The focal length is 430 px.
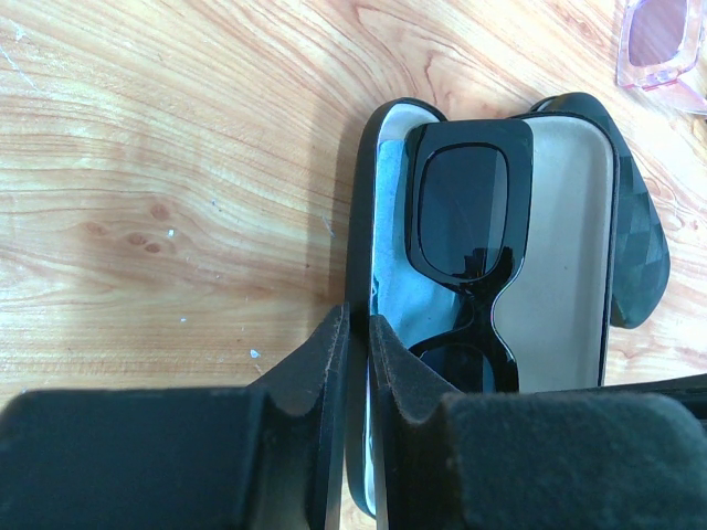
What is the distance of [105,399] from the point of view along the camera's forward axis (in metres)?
0.03

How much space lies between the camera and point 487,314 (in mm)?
158

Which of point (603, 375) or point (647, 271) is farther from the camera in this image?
point (647, 271)

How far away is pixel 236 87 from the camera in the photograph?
145mm

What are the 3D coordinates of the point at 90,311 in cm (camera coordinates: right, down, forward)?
(-8.0, 1.3, 12.7)

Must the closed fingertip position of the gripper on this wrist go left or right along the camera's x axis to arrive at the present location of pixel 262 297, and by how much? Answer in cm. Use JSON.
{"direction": "left", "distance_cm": 3.5}

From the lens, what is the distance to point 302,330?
16.7 centimetres

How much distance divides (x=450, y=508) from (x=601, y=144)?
16.1cm

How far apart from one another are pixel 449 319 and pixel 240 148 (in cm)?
9.8

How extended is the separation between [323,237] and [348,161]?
1.27 inches

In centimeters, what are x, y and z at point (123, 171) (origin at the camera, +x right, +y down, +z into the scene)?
(-7.1, -2.9, 12.9)

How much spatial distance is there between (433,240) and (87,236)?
11.1 cm

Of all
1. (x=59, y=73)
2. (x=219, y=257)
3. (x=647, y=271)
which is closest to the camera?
(x=59, y=73)

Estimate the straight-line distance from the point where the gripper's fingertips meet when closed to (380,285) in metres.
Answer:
0.02

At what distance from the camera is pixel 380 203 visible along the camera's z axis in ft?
0.50

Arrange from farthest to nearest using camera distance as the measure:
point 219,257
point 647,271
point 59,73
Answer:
point 647,271 → point 219,257 → point 59,73

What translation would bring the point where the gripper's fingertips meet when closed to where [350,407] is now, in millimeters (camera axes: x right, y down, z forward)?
(-3, 31, 3)

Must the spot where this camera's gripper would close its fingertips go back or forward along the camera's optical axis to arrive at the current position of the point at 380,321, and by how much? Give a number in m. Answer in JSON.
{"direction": "back", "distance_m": 0.018}

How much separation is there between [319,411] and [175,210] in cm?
9.8

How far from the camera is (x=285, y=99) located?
0.15m

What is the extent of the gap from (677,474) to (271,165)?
14.5 cm

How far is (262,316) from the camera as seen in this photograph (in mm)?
157

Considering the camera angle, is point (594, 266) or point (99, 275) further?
point (594, 266)

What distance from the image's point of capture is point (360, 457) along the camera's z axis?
15.1cm

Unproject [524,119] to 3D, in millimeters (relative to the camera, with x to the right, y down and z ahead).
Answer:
(64, -58, 167)

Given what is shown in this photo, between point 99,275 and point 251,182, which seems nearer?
point 99,275

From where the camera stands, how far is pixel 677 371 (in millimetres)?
380
